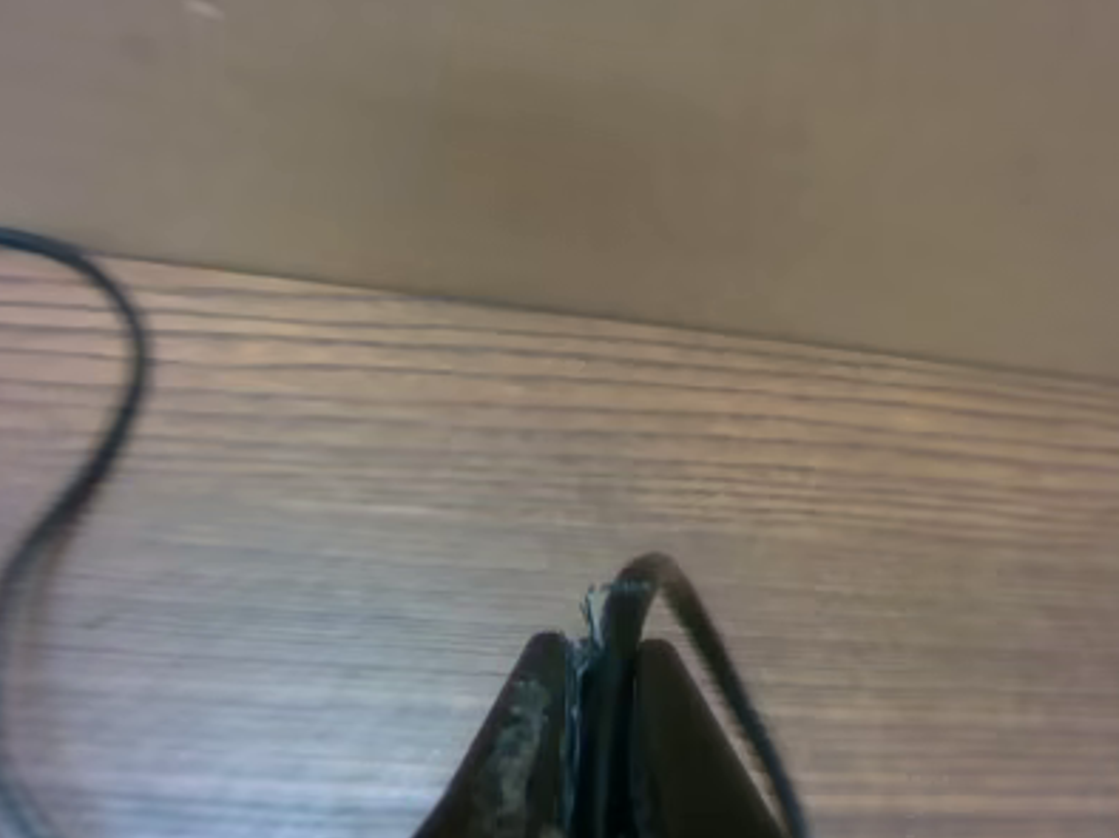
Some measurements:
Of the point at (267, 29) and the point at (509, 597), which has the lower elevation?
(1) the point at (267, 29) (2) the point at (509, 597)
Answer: 2
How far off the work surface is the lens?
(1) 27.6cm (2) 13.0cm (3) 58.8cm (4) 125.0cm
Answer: 1
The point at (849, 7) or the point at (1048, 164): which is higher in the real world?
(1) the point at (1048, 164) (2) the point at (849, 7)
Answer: 2
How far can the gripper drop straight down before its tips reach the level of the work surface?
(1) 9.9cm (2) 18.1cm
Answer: 2
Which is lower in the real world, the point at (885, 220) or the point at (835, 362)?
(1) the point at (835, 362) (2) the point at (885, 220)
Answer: 1
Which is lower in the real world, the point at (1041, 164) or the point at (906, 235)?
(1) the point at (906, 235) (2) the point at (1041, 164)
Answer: 1
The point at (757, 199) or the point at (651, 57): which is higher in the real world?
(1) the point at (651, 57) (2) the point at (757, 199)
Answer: 1
